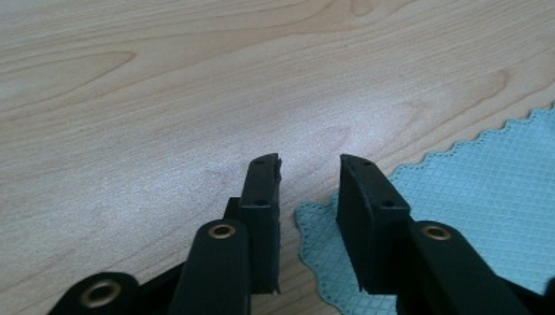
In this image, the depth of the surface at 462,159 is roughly 0.12m.
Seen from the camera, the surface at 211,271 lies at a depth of 0.06m.
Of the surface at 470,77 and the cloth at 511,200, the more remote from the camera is the surface at 470,77.
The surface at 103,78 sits 0.13m from the camera.
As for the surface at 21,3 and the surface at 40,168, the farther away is the surface at 21,3.
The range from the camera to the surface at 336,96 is 0.13m.
